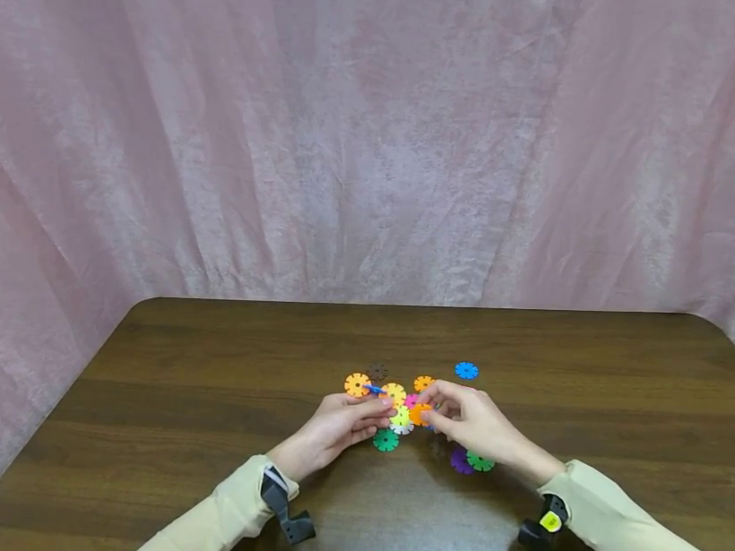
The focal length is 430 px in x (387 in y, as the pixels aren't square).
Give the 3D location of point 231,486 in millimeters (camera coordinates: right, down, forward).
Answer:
(-134, 230, 422)

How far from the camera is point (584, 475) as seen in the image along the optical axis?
1.349ft

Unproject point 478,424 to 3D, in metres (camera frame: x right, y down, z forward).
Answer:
(0.117, 0.175, 0.467)

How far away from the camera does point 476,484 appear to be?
1.688ft

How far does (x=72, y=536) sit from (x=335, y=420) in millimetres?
323

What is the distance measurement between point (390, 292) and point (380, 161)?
273 millimetres

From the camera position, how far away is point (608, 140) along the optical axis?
0.549m

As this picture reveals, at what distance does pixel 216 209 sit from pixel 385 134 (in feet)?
0.967

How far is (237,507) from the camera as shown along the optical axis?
406 millimetres

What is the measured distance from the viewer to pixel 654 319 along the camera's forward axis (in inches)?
29.55

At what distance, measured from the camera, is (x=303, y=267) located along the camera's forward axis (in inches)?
28.93

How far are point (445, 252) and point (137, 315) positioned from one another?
1.869 ft

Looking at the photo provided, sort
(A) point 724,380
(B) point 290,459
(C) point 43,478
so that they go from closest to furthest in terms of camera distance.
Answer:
1. (B) point 290,459
2. (C) point 43,478
3. (A) point 724,380

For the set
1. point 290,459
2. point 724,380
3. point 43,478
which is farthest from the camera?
point 724,380

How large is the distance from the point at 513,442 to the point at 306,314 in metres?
0.430

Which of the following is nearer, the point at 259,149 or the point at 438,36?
the point at 438,36

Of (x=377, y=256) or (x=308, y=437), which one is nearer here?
(x=308, y=437)

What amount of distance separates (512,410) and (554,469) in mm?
170

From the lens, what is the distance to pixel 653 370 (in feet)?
2.133

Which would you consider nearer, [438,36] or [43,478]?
[438,36]

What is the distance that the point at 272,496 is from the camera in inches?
16.16

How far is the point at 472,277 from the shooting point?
727mm

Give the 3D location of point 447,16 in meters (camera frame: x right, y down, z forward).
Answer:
(0.083, -0.304, 0.458)
